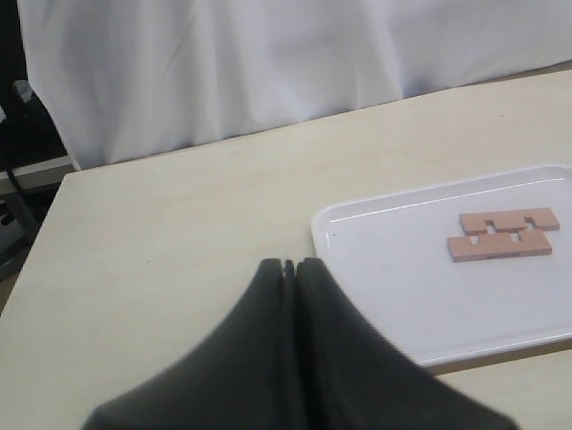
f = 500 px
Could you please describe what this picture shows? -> A dark gripper reaches over a pale tabletop with a shallow white tray holding flat, pinkish-brown rectangular pieces, with a white curtain behind.
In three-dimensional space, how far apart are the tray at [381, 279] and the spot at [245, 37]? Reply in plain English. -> Measured in 3D, the distance from the tray at [381, 279] to the spot at [245, 37] is 364 mm.
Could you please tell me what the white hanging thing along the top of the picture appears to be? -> A white curtain or cloth.
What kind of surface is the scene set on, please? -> A pale, light-coloured tabletop.
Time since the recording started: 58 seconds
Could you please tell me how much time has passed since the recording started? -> 58 seconds.
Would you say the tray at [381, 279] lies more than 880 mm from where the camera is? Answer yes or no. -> No.
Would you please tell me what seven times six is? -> Seven times six is forty-two.
